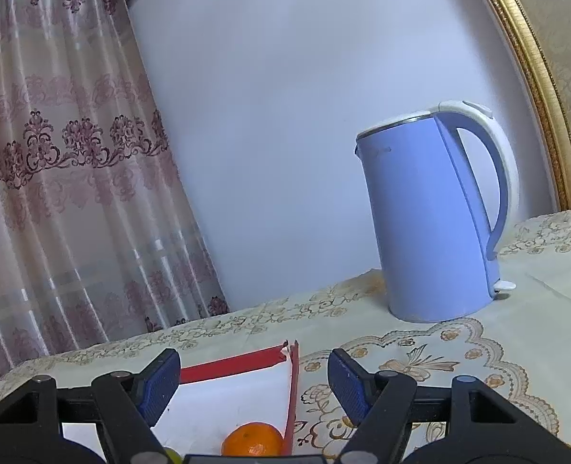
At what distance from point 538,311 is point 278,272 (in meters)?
1.00

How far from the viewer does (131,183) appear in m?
1.25

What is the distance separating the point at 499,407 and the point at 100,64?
1.57m

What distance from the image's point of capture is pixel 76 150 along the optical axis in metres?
1.05

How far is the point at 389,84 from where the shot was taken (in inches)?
35.50

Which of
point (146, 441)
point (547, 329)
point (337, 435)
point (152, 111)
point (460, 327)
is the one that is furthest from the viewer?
point (152, 111)

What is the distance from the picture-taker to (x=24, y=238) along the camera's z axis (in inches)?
35.42

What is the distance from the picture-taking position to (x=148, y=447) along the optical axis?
0.179ft

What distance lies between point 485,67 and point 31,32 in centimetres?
150.0

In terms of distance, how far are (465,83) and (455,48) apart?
0.10 m

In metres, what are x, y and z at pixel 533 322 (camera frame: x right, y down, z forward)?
(0.250, 0.081, 0.286)

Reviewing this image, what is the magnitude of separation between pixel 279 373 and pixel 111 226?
1010 millimetres

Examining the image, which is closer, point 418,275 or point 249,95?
point 418,275

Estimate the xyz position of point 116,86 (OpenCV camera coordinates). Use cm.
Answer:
(-65.9, -60.3, 124.5)

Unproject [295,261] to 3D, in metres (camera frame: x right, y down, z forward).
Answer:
(0.033, 0.101, 1.214)

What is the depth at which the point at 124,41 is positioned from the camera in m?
1.31

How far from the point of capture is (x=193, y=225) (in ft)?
4.59

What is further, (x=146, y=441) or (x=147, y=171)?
(x=147, y=171)

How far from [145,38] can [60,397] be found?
160.7 centimetres

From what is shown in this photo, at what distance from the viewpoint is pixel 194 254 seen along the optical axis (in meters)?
1.41

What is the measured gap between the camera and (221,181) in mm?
1288

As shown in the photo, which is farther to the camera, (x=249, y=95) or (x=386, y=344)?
(x=249, y=95)

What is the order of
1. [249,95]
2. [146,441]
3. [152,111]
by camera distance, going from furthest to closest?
[152,111], [249,95], [146,441]
